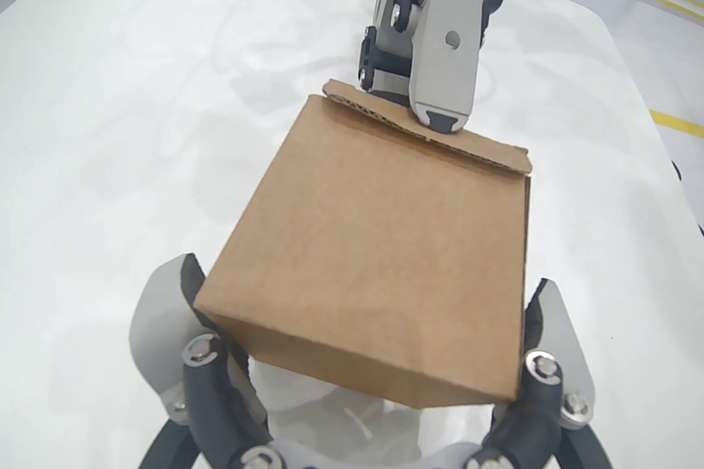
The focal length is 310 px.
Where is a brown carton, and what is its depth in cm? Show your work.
Position in the image: (369, 266)
Endpoints: (249, 202), (521, 303)
Size in the image = √((521 − 249)² + (303 − 202)²) = 290 px
True size ≈ 8.1 cm
Depth = focal length × true size ÷ size in the image = 310 × 8.1 ÷ 290 = 8.7 cm
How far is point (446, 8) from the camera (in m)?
0.100
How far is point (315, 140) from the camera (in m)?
0.098
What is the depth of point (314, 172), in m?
0.092
